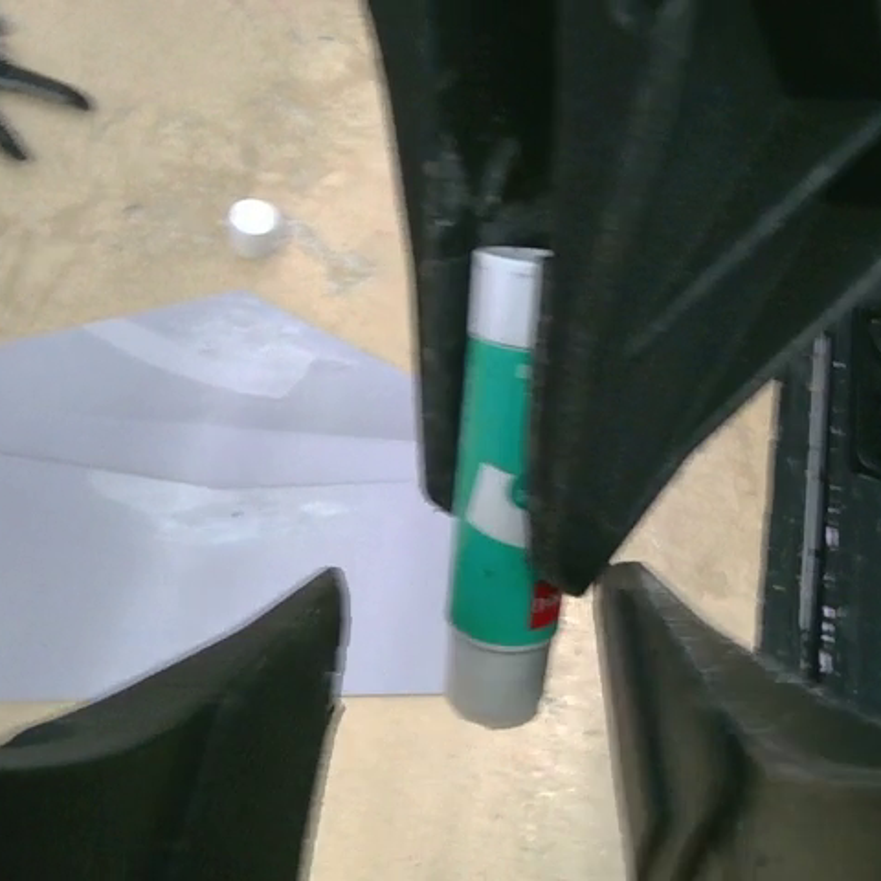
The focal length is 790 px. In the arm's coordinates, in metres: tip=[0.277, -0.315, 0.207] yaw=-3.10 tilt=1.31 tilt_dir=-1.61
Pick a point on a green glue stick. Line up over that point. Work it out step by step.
Green glue stick: pixel (501, 604)
Where the gripper would land: (485, 576)
Error right in the image ≈ -0.004 m
Error up in the image ≈ -0.013 m
Image right, in the arm's axes = (cos(yaw), sin(yaw)) = (cos(-3.10), sin(-3.10)) = (-0.999, -0.042)
Image up, in the arm's axes = (-sin(yaw), cos(yaw)) = (0.042, -0.999)
Move = error right * image right + error up * image up = -0.004 * (-0.999, -0.042) + (-0.013) * (0.042, -0.999) = (0.003, 0.013) m
Goal = tip + move = (0.277, -0.315) + (0.003, 0.013) = (0.280, -0.302) m
Distance to move = sqrt(0.003^2 + 0.013^2) = 0.013 m
Lined up before moving (within 0.02 m)? 0.013 < 0.02, so yes
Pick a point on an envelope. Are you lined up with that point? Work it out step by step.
Envelope: pixel (167, 457)
Where the gripper would land: (485, 576)
Error right in the image ≈ -0.090 m
Error up in the image ≈ 0.096 m
Image right, in the arm's axes = (cos(yaw), sin(yaw)) = (cos(-3.10), sin(-3.10)) = (-0.999, -0.042)
Image up, in the arm's axes = (-sin(yaw), cos(yaw)) = (0.042, -0.999)
Move = error right * image right + error up * image up = -0.090 * (-0.999, -0.042) + 0.096 * (0.042, -0.999) = (0.094, -0.092) m
Goal = tip + move = (0.277, -0.315) + (0.094, -0.092) = (0.371, -0.407) m
Distance to move = sqrt(0.094^2 + (-0.092)^2) = 0.132 m
Lined up (within 0.02 m)? 0.132 >= 0.02, so no
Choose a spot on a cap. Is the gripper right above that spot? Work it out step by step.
Cap: pixel (496, 678)
Where the gripper would land: (485, 576)
Error right in the image ≈ -0.002 m
Error up in the image ≈ -0.022 m
Image right, in the arm's axes = (cos(yaw), sin(yaw)) = (cos(-3.10), sin(-3.10)) = (-0.999, -0.042)
Image up, in the arm's axes = (-sin(yaw), cos(yaw)) = (0.042, -0.999)
Move = error right * image right + error up * image up = -0.002 * (-0.999, -0.042) + (-0.022) * (0.042, -0.999) = (0.001, 0.022) m
Goal = tip + move = (0.277, -0.315) + (0.001, 0.022) = (0.278, -0.293) m
Distance to move = sqrt(0.001^2 + 0.022^2) = 0.022 m
Lined up (within 0.02 m)? 0.022 >= 0.02, so no
